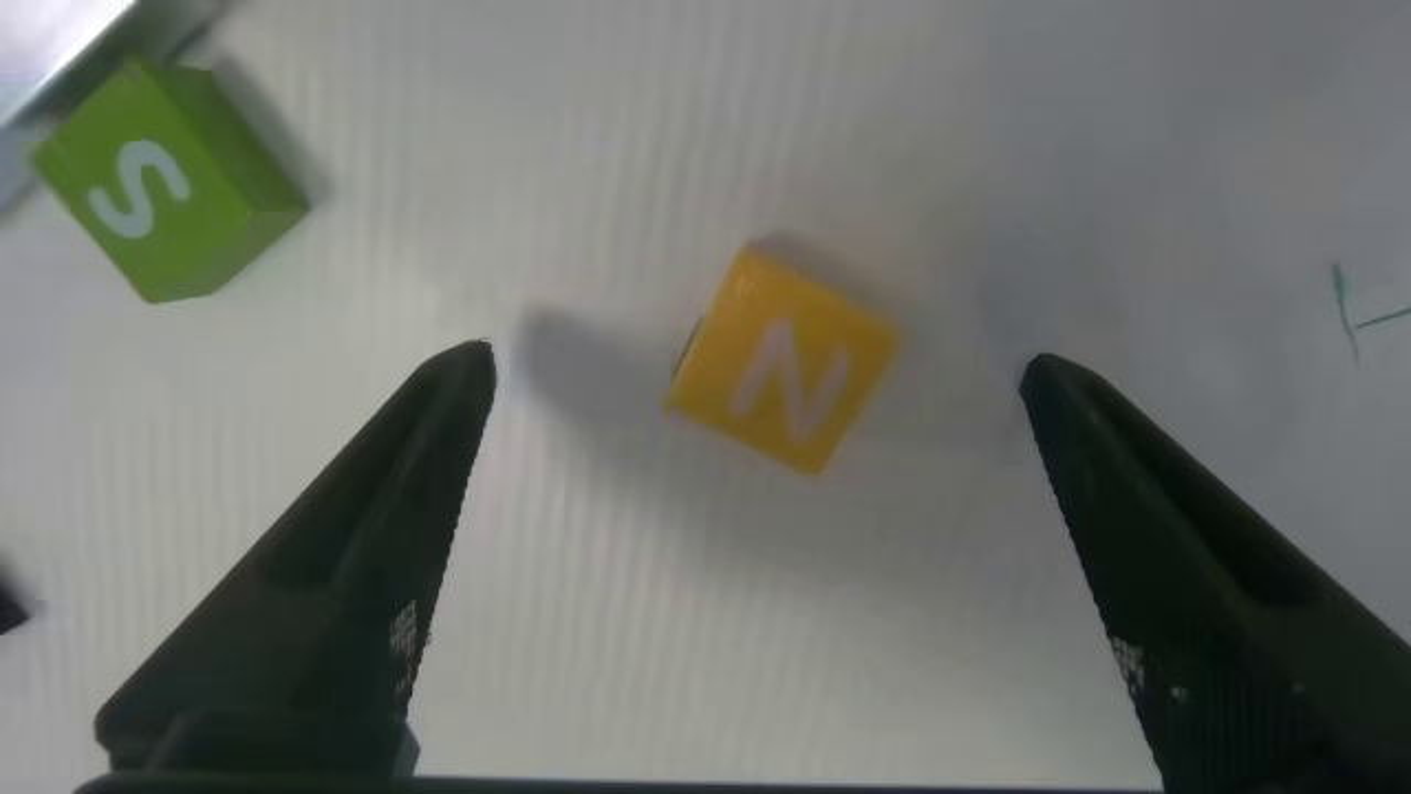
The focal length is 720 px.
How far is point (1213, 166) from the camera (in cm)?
11.7
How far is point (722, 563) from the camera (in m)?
0.14
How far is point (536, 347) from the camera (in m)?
0.14
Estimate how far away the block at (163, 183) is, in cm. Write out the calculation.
Actual size ≈ 3.2 cm
Endpoints: (97, 240), (241, 117)
Apparent size = sqrt((241 - 97)^2 + (240 - 117)^2) = 189 px
Distance from the camera = focal length * actual size / apparent size = 720 * 3.2 / 189 = 12.2 cm
